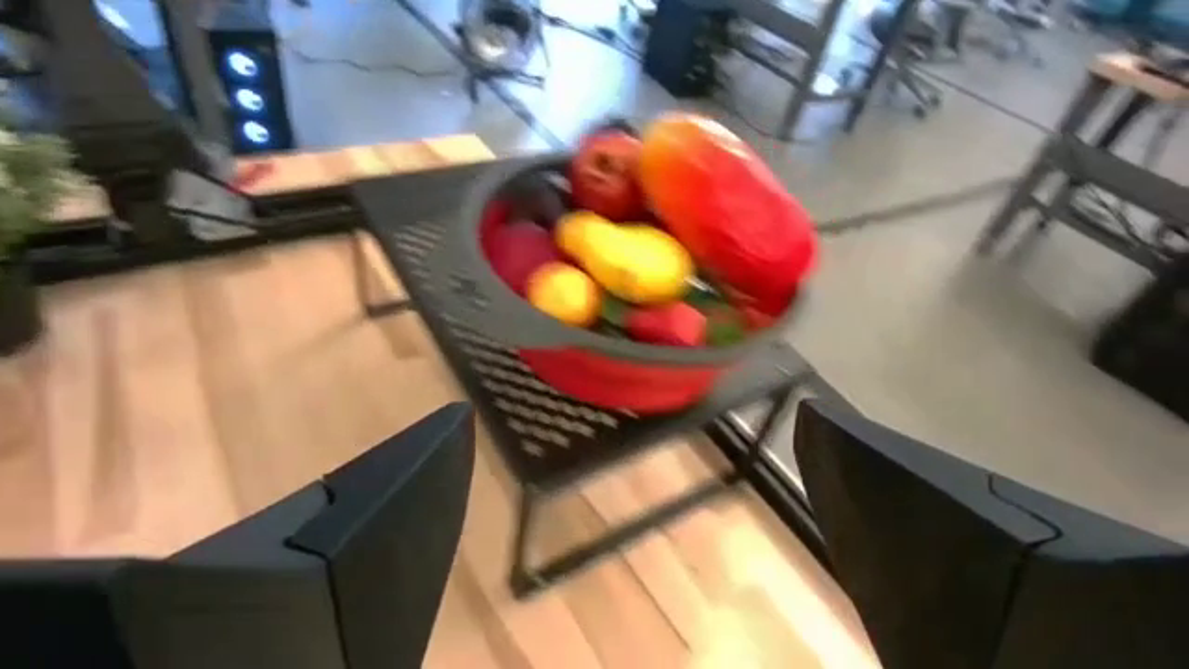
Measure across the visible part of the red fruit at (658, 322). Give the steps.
Physical span ≈ 3.7 cm
Opposite edges: (626, 320), (704, 326)
Span in the image = √((704 − 626)² + (326 − 320)²) = 78 px
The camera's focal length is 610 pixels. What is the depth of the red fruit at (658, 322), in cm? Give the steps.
Depth = focal length × physical span ÷ span in the image = 610 × 3.7 ÷ 78 = 28.9 cm
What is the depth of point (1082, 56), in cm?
477.3
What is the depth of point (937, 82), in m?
4.297
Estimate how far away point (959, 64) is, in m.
4.463
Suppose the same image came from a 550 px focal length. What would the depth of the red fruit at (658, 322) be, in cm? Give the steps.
Depth = focal length × physical span ÷ span in the image = 550 × 3.7 ÷ 78 = 26.1 cm
